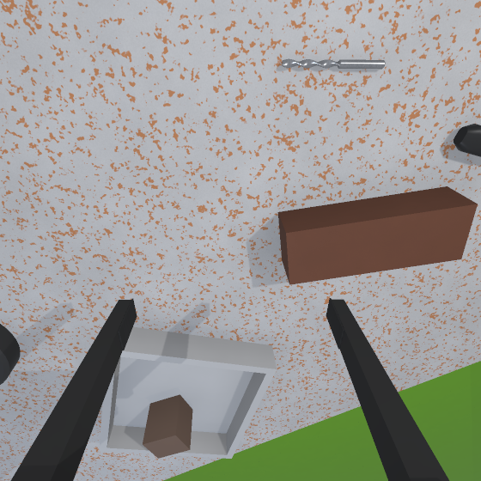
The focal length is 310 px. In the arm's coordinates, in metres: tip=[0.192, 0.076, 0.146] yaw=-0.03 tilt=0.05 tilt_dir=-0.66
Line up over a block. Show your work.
Block: pixel (374, 234)
Where the gripper would land: (227, 225)
Offset right in the image ≈ 0.097 m
Offset up in the image ≈ 0.008 m (as if seen from straight overhead; perspective puts the point's pixel below the landing spot)
Image right, in the arm's axes = (cos(yaw), sin(yaw)) = (cos(-0.03), sin(-0.03)) = (1.000, -0.030)
Image up, in the arm's axes = (-sin(yaw), cos(yaw)) = (0.030, 1.000)
Move = offset right × image right + offset up × image up = 0.097 × (1.000, -0.030) + 0.008 × (0.030, 1.000) = (0.097, 0.005) m
Goal = tip + move = (0.192, 0.076) + (0.097, 0.005) = (0.289, 0.081) m
Length of the move = √(0.097² + 0.005²) = 0.097 m
Lined up to begin with (within 0.02 m)? 0.097 ≥ 0.02, so no
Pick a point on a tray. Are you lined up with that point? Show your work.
Tray: pixel (199, 386)
Where the gripper would land: (227, 225)
Offset right in the image ≈ -0.030 m
Offset up in the image ≈ -0.189 m
Image right, in the arm's axes = (cos(yaw), sin(yaw)) = (cos(-0.03), sin(-0.03)) = (1.000, -0.030)
Image up, in the arm's axes = (-sin(yaw), cos(yaw)) = (0.030, 1.000)
Move = offset right × image right + offset up × image up = -0.030 × (1.000, -0.030) + (-0.189) × (0.030, 1.000) = (-0.036, -0.188) m
Goal = tip + move = (0.192, 0.076) + (-0.036, -0.188) = (0.156, -0.112) m
Length of the move = √((-0.036)² + (-0.188)²) = 0.191 m
Lined up (within 0.02 m)? 0.191 ≥ 0.02, so no
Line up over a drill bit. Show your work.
Drill bit: pixel (339, 63)
Where the gripper would land: (227, 225)
Offset right in the image ≈ 0.064 m
Offset up in the image ≈ 0.105 m
Image right, in the arm's axes = (cos(yaw), sin(yaw)) = (cos(-0.03), sin(-0.03)) = (1.000, -0.030)
Image up, in the arm's axes = (-sin(yaw), cos(yaw)) = (0.030, 1.000)
Move = offset right × image right + offset up × image up = 0.064 × (1.000, -0.030) + 0.105 × (0.030, 1.000) = (0.067, 0.103) m
Goal = tip + move = (0.192, 0.076) + (0.067, 0.103) = (0.259, 0.179) m
Length of the move = √(0.067² + 0.103²) = 0.123 m
Lined up to begin with (within 0.02 m)? 0.123 ≥ 0.02, so no
